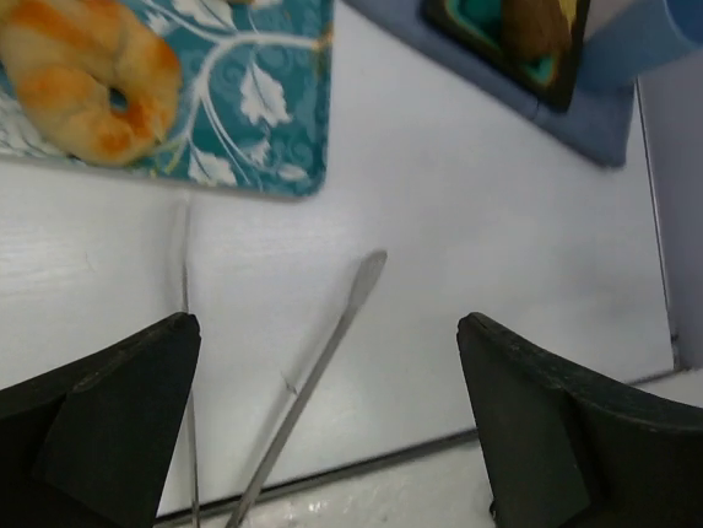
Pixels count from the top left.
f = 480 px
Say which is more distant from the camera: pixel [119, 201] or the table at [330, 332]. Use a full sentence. Looking at pixel [119, 201] and the table at [330, 332], the one further back is the table at [330, 332].
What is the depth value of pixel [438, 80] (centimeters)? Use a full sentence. The camera sees pixel [438, 80] at a depth of 49.4 cm.
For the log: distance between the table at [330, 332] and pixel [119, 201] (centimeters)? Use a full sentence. The distance from the table at [330, 332] to pixel [119, 201] is 19.4 cm.
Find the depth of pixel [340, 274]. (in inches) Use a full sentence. The estimated depth of pixel [340, 274] from the camera is 16.6 in.
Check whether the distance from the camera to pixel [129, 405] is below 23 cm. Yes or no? yes
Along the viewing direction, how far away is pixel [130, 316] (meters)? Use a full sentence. Relative to the camera, pixel [130, 316] sits at a depth of 0.341 m.
